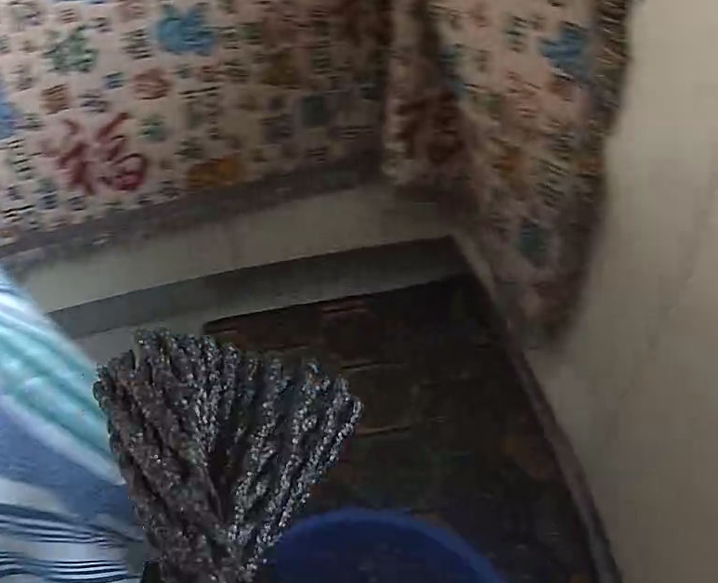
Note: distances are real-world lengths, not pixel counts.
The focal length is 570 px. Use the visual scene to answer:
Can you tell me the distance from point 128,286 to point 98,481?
1.649ft

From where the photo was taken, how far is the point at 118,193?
715 millimetres

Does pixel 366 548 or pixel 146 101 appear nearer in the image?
pixel 366 548

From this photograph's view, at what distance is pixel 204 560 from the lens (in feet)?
0.255

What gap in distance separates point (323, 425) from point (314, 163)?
0.697 metres

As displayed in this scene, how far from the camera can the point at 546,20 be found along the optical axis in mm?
451

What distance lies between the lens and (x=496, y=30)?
50.7 cm

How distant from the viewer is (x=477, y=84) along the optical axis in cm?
56.0

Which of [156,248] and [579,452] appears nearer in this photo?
[579,452]

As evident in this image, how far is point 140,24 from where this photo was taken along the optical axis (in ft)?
1.943

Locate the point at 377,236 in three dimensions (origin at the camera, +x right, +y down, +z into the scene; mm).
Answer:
(31, -88, 909)

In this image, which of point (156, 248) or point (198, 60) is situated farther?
point (156, 248)

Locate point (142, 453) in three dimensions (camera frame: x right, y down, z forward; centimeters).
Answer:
(-4.0, 3.0, 9.8)

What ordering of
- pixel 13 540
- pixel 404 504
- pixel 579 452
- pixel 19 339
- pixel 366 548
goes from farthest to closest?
1. pixel 404 504
2. pixel 579 452
3. pixel 366 548
4. pixel 19 339
5. pixel 13 540

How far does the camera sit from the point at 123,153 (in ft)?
2.246

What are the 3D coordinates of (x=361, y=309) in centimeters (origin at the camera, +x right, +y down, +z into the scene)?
(0.5, 3.0, 96.2)

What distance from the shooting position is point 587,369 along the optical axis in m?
0.588

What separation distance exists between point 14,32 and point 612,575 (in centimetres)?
95.9

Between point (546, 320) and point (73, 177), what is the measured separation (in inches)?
23.77

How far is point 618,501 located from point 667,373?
0.167 metres

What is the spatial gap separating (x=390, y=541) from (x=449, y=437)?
0.354 metres

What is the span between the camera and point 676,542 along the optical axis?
0.433 m

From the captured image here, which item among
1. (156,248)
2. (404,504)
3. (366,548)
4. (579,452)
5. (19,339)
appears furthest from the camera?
(156,248)
